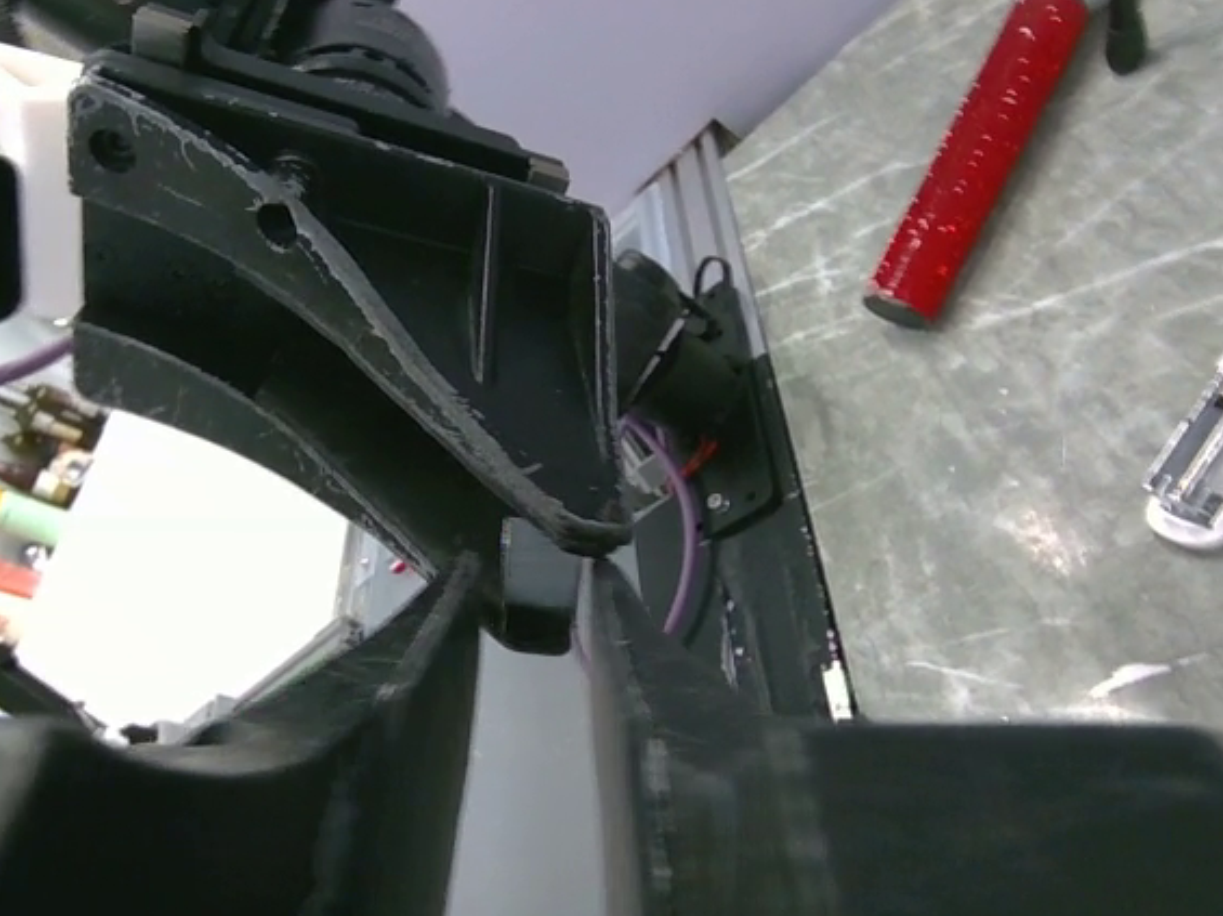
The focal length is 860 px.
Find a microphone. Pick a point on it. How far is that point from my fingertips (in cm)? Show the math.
Where the fingertips would meet: pixel (533, 577), depth: about 14.9 cm
Microphone: pixel (929, 215), depth: about 44.8 cm
Ahead = object depth - fingertip depth = 44.8 - 14.9 = 29.9 cm
Right of the fingertips: about 19.9 cm
Down from the fingertips: about -15.4 cm
Straight-line distance = sqrt(ahead^2 + right^2 + down^2) = sqrt(29.9^2 + 19.9^2 + (-15.4)^2) = 39.1 cm
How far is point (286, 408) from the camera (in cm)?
17.3
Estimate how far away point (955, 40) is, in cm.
54.1
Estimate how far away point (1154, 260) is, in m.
0.380
